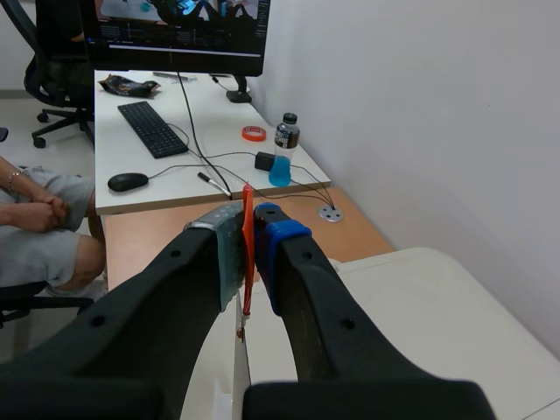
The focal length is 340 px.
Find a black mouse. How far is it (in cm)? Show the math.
Location: (129, 181)
Opposite edges: (108, 182), (147, 182)
Span in the image = 147 - 108 = 39 px
Physical span ~ 9.9 cm
Depth = focal length * physical span / span in the image = 340 * 9.9 / 39 = 86.3 cm
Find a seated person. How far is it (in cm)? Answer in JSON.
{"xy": [45, 236], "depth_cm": 95.1}
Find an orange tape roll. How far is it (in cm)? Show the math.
Location: (253, 132)
Opposite edges: (241, 133), (265, 133)
Span in the image = 265 - 241 = 24 px
Physical span ~ 9.2 cm
Depth = focal length * physical span / span in the image = 340 * 9.2 / 24 = 130.3 cm
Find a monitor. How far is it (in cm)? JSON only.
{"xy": [174, 36], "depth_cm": 115.0}
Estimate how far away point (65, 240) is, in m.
0.971
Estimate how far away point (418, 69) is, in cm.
76.4
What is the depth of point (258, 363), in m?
0.396
